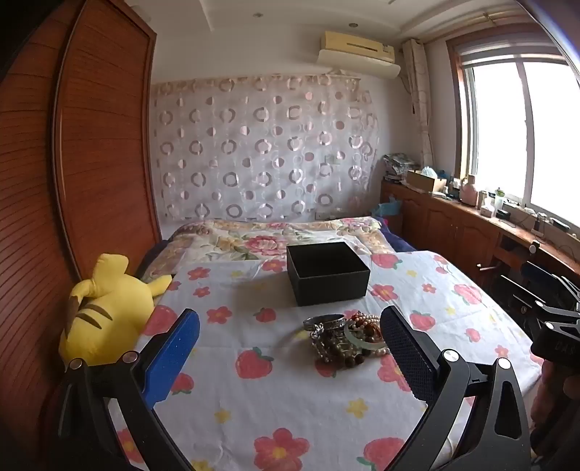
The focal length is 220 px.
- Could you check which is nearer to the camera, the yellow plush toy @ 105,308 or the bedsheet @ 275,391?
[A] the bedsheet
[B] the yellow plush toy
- A
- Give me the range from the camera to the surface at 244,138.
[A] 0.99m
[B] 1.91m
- B
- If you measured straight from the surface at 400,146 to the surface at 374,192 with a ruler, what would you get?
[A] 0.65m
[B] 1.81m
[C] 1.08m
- A
